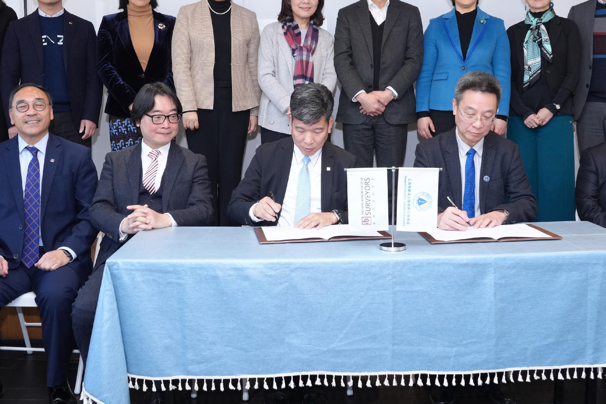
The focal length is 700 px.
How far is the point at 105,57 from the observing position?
424 cm

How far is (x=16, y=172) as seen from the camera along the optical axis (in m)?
3.15

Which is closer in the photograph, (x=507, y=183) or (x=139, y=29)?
(x=507, y=183)

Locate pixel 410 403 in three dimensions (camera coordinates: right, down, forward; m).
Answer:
(0.46, 0.85, 3.00)

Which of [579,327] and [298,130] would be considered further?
[298,130]

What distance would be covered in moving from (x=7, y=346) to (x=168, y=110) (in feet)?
5.46

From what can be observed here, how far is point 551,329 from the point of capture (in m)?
2.25

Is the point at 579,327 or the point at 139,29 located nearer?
the point at 579,327

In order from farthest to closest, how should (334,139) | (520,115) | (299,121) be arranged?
1. (334,139)
2. (520,115)
3. (299,121)

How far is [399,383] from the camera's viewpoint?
8.69 ft

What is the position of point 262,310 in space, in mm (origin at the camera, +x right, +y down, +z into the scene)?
(-126, 337, 2233)

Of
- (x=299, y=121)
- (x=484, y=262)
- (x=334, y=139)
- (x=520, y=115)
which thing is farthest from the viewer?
(x=334, y=139)

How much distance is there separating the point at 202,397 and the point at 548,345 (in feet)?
5.02

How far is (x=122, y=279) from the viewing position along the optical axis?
2.24 m

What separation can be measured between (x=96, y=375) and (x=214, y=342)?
375mm

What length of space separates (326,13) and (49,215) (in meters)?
2.79

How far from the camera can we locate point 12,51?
166 inches

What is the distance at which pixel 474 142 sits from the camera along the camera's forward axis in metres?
2.96

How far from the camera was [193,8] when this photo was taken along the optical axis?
4.19 m

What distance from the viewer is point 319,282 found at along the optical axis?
2.22 meters

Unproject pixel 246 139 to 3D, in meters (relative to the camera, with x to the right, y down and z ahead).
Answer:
(-0.36, -0.40, 4.46)

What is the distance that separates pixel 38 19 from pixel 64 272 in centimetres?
193
